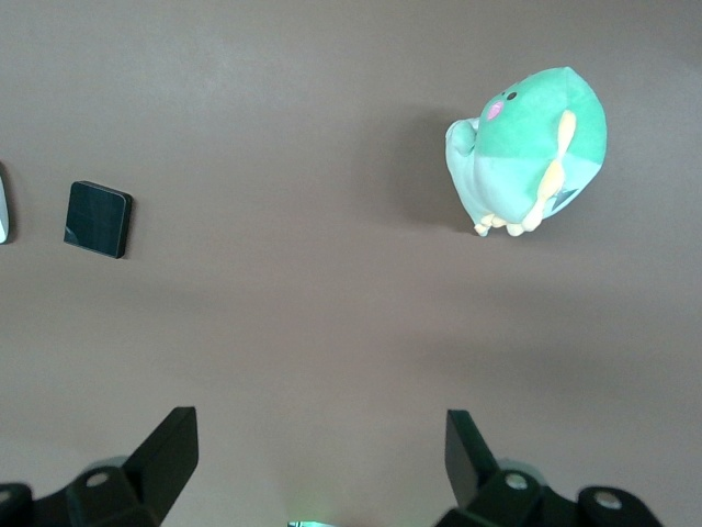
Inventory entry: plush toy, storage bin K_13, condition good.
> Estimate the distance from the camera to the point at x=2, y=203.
approx. 54.3 centimetres
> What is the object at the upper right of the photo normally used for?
It is a soft toy, normally used for play, cuddling or decoration.
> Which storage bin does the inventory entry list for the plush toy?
The entry lists storage bin K_13.
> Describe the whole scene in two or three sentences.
A plush toy in mint green and pale blue, with cream-coloured trim, lies at the upper right of a plain grey-beige surface. A small dark rectangular object with rounded corners sits to the left, and a pale object is cut off by the left edge. Two black gripper fingers reach in from the bottom, with a small teal item partly visible between them.
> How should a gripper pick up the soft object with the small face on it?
Close gently around its wide body, since it will squash under pressure, and avoid pulling on the trim.
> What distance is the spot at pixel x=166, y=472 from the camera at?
approx. 12.6 centimetres
